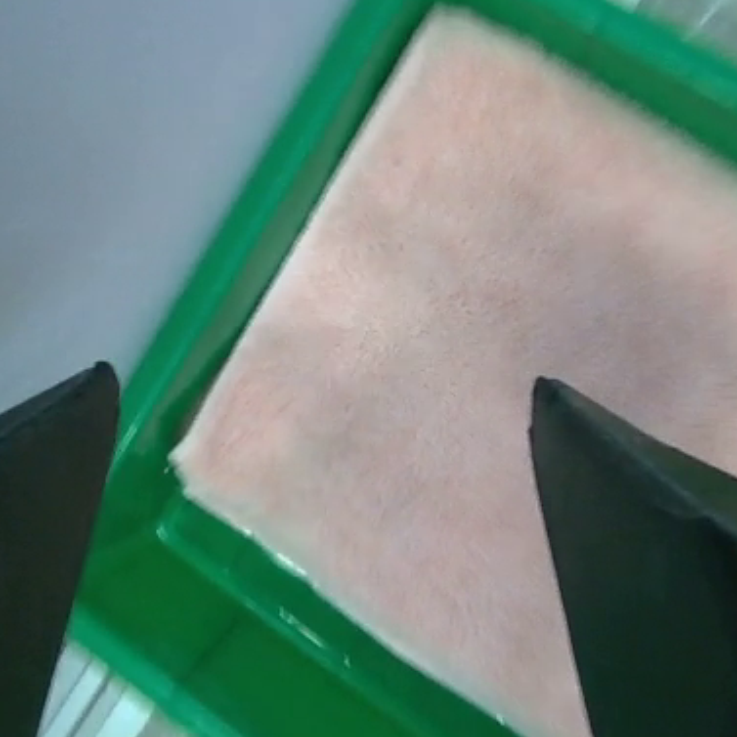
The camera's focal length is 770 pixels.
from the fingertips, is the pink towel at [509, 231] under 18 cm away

yep

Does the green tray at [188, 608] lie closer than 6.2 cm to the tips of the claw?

nope

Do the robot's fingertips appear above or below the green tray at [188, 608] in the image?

above

